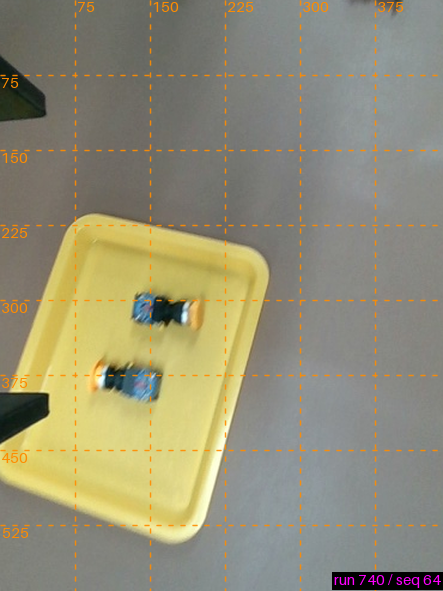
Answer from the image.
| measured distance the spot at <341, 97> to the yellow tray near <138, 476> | 53.8 cm |
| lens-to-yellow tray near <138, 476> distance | 53.5 cm |
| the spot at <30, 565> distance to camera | 52.7 cm |
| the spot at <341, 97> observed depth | 60.7 cm |
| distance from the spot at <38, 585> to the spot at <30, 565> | 2.4 cm |
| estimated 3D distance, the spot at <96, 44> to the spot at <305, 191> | 39.2 cm |
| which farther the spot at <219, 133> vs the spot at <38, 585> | The spot at <219, 133> |
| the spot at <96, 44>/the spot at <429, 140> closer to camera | The spot at <429, 140> |
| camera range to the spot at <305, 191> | 58.5 cm |
